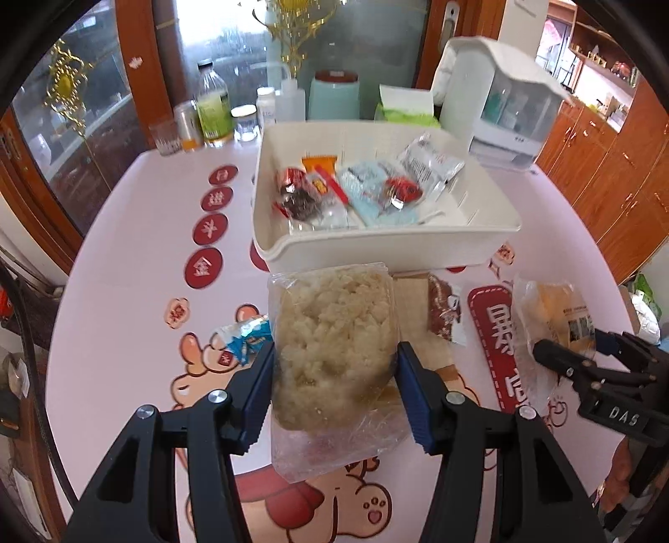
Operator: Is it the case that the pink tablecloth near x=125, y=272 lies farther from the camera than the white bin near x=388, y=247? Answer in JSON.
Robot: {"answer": true}
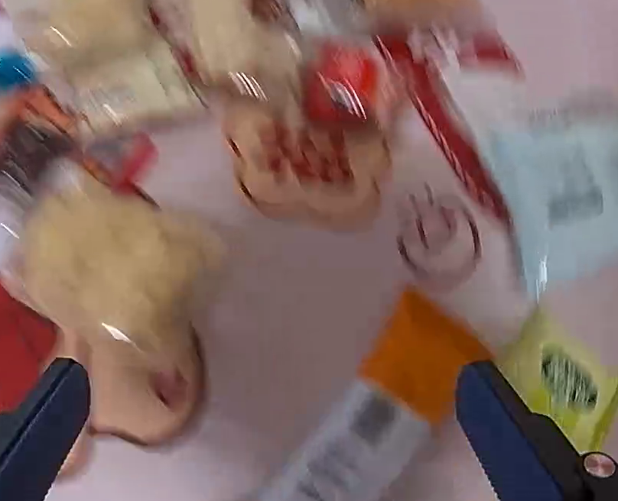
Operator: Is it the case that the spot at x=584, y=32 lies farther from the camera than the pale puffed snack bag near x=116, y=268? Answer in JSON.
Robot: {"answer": true}
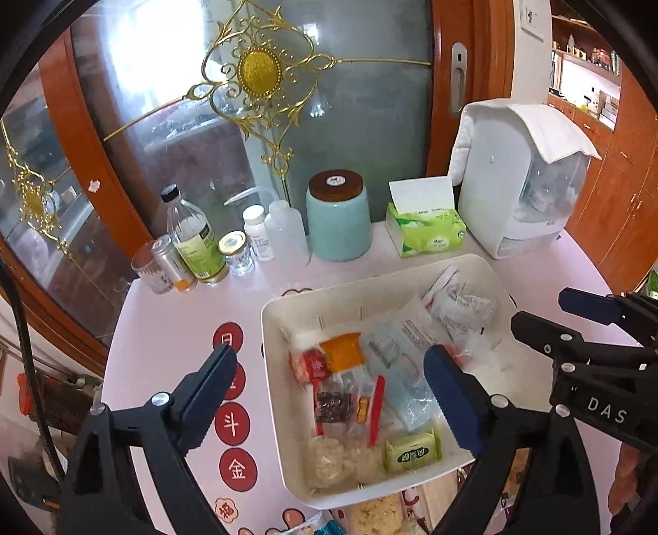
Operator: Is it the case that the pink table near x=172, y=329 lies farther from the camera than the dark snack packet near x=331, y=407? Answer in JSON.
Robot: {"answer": true}
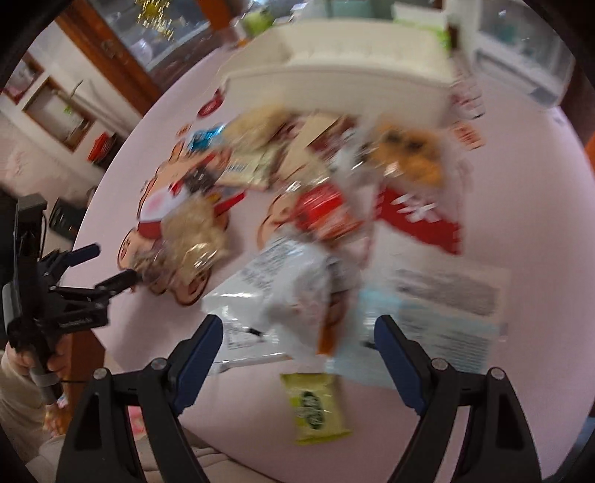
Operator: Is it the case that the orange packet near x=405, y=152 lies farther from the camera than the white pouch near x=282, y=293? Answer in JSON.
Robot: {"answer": true}
